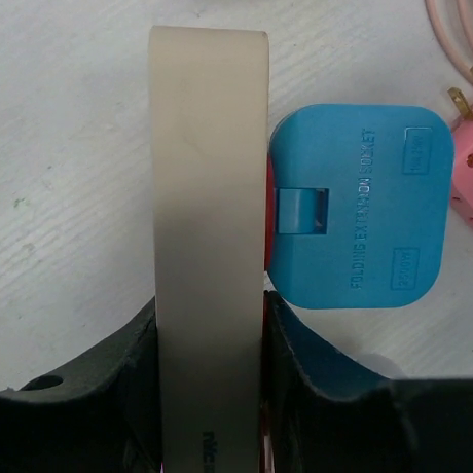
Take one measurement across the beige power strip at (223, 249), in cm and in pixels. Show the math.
Actual span ≈ 2.7 cm
Edges: (154, 249), (263, 249)
Span in the image = 263 - 154 = 109 px
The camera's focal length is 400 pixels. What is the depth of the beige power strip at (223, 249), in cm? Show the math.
Depth = focal length · actual span / span in the image = 400 · 2.7 / 109 = 9.9 cm
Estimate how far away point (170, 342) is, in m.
0.105
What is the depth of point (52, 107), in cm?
15.3
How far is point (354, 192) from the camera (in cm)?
12.3
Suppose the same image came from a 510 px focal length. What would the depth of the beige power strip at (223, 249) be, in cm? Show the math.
Depth = focal length · actual span / span in the image = 510 · 2.7 / 109 = 12.6 cm
